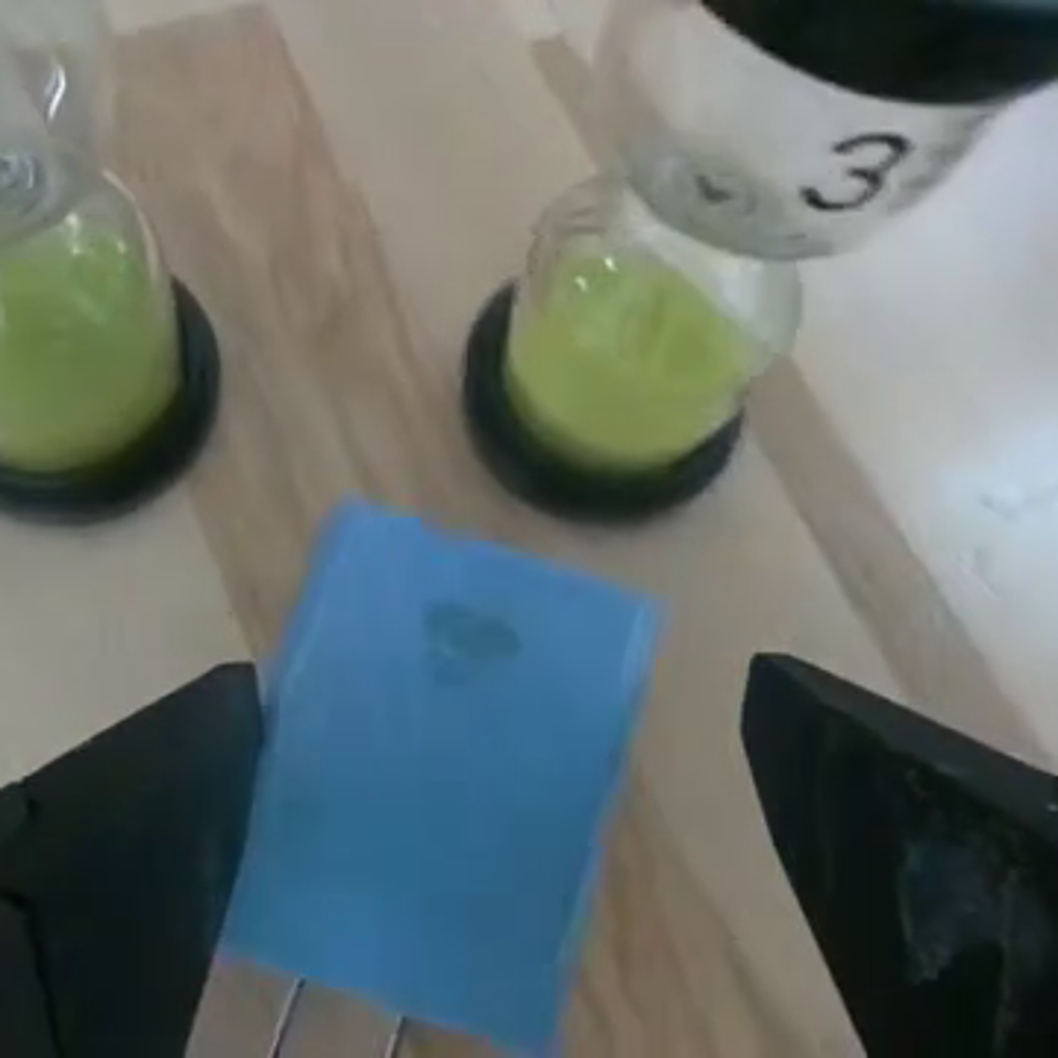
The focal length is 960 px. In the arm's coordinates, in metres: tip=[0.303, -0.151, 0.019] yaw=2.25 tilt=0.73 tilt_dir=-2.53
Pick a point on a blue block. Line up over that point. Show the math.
Blue block: pixel (436, 747)
Going straight down, the gripper lands at: (484, 746)
Gap right in the image: about -0.008 m
Gap up in the image: about -0.004 m
Image right, in the arm's axes = (cos(yaw), sin(yaw)) = (cos(2.25), sin(2.25)) = (-0.628, 0.778)
Image up, in the arm's axes = (-sin(yaw), cos(yaw)) = (-0.778, -0.628)
Move = gap right * image right + gap up * image up = -0.008 * (-0.628, 0.778) + (-0.004) * (-0.778, -0.628) = (0.008, -0.004) m
Goal = tip + move = (0.303, -0.151) + (0.008, -0.004) = (0.311, -0.155) m
Length of the move = sqrt(0.008^2 + (-0.004)^2) = 0.009 m
Lined up before moving (within 0.02 m)? 0.009 < 0.02, so yes
